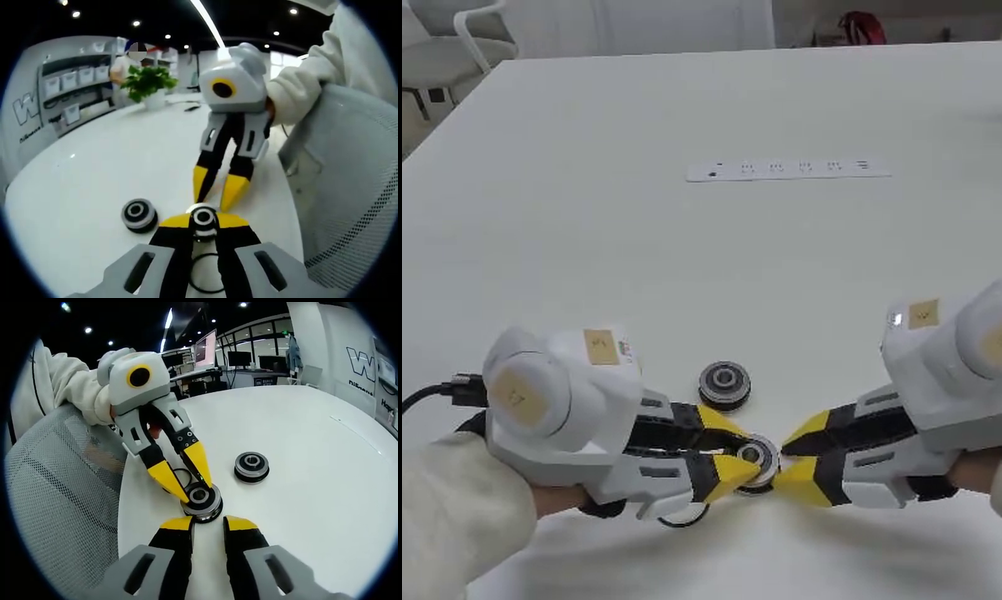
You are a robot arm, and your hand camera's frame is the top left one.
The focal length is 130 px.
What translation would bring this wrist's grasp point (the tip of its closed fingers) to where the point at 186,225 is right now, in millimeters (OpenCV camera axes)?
(-15, -5, -29)

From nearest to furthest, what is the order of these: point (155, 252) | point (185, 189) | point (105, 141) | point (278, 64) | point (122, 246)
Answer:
point (155, 252) → point (122, 246) → point (185, 189) → point (105, 141) → point (278, 64)

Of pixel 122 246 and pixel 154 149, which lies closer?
pixel 122 246

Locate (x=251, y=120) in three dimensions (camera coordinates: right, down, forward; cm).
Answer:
(5.9, -3.8, 15.0)

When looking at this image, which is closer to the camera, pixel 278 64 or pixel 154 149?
pixel 154 149

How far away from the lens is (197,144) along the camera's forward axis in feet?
1.01

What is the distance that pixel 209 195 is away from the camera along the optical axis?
17.2 centimetres

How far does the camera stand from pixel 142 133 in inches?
15.60

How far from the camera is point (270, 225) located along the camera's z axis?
12.1 centimetres

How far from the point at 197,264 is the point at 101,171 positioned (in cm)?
25.0

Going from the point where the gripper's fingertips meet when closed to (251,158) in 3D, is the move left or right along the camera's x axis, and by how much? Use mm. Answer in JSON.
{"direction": "right", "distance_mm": 49}

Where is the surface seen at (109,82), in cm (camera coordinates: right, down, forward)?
(-190.6, -142.8, 193.2)

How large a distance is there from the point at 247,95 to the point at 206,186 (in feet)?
0.39

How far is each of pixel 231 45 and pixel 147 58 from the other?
10.266 ft

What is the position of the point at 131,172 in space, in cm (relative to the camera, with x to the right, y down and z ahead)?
(-12.8, 3.8, 21.6)

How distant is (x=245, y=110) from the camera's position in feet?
0.50

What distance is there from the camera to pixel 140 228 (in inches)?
4.35

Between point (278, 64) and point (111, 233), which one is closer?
point (111, 233)

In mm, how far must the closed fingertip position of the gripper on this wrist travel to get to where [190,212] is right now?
20

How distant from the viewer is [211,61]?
156.75 inches

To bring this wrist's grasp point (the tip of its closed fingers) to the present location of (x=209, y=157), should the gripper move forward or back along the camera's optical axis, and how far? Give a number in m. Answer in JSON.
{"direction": "forward", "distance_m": 0.047}

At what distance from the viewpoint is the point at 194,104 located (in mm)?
808

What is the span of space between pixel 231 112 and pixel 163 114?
1.692 ft

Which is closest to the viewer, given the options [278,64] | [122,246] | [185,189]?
[122,246]

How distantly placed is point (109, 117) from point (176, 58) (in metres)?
4.09

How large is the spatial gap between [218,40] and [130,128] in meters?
4.68

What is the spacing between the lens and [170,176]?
0.21 meters
